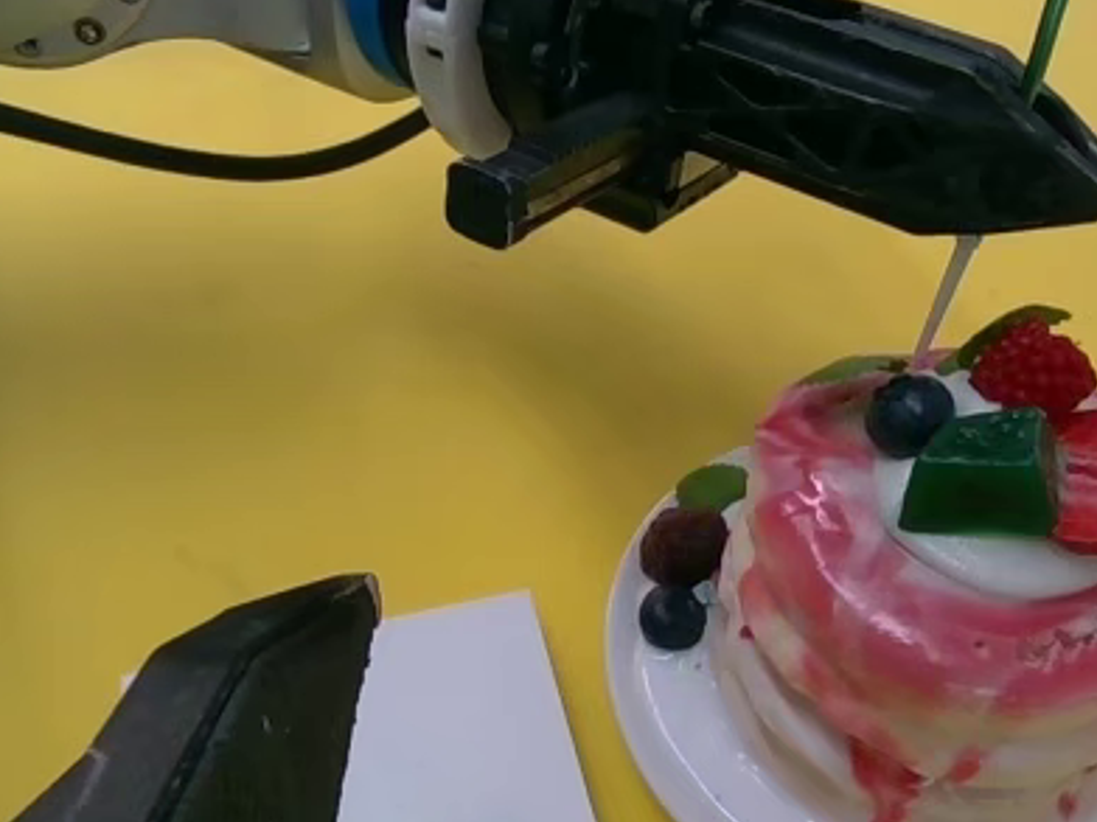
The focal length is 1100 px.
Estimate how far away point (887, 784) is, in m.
0.192
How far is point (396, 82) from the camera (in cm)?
21.4
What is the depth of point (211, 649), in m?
0.076
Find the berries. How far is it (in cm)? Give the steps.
Location: (907, 413)
Opposite edges: (870, 438), (947, 387)
Span in the image = sqrt((947 - 870)^2 + (438 - 387)^2) = 92 px
Actual span ≈ 1.5 cm
Depth = focal length * actual span / span in the image = 1100 * 1.5 / 92 = 17.9 cm
